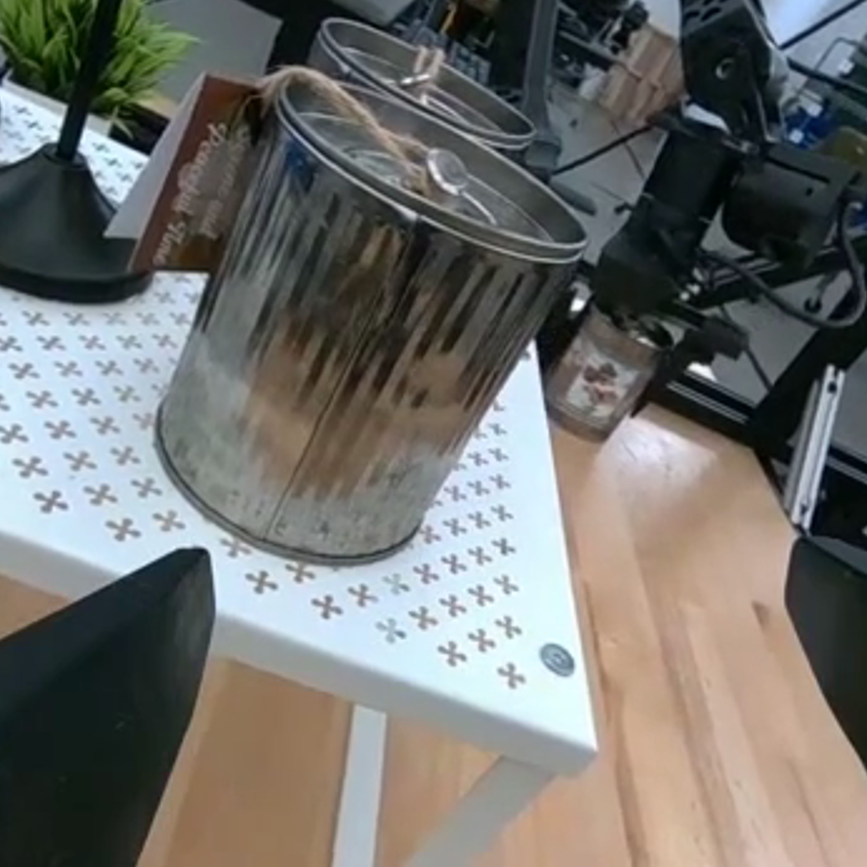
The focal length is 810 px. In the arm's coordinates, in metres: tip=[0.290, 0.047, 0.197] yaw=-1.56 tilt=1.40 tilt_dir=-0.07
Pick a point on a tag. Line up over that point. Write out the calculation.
Tag: at (176, 211)
Going straight down, the gripper lands at: (316, 841)
Gap right in the picture ≈ -0.069 m
Gap up in the picture ≈ 0.102 m
Picture right, in the arm's axes = (cos(yaw), sin(yaw)) = (cos(-1.56), sin(-1.56)) = (0.011, -1.000)
Picture up, in the arm's axes = (-sin(yaw), cos(yaw)) = (1.000, 0.011)
Move = gap right * picture right + gap up * picture up = -0.069 * (0.011, -1.000) + 0.102 * (1.000, 0.011) = (0.101, 0.070) m
New position = tip + move = (0.290, 0.047) + (0.101, 0.070) = (0.391, 0.117) m
Length of the move = sqrt(0.101^2 + 0.070^2) = 0.123 m
Already lined up (within 0.02 m)? 0.123 >= 0.02, so no
